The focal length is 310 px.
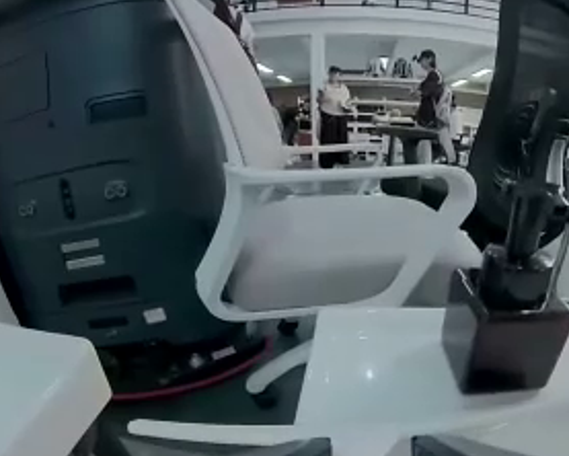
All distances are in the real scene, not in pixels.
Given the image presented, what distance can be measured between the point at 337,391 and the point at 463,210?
0.900 ft

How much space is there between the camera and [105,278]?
68.1 cm

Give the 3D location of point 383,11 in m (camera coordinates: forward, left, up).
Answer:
(4.324, -1.341, 3.457)

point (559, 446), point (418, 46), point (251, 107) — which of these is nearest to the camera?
point (559, 446)

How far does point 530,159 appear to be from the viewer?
640 mm

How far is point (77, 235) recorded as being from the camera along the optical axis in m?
0.652

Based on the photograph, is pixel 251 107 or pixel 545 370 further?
pixel 251 107

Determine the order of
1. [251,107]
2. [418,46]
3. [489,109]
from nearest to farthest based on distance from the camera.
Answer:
1. [251,107]
2. [489,109]
3. [418,46]

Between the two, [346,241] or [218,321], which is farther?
[218,321]

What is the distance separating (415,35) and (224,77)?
5.288m

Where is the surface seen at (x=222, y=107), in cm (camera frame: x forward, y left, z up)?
(38.7, 7.8, 14.7)

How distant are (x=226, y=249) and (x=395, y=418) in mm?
335

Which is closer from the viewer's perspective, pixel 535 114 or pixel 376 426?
pixel 376 426

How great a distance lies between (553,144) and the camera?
23.91 inches

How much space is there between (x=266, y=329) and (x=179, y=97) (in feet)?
2.132

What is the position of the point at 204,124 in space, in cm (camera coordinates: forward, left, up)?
(66.2, 17.0, 21.6)

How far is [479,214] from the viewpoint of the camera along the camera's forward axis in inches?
26.86

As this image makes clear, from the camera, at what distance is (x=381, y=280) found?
0.431m

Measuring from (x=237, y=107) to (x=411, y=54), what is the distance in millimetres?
5532

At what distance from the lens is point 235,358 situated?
2.585 feet

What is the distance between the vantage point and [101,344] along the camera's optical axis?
71.5 centimetres

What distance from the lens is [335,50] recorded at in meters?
5.088

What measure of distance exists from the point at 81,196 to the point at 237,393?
57.3 cm
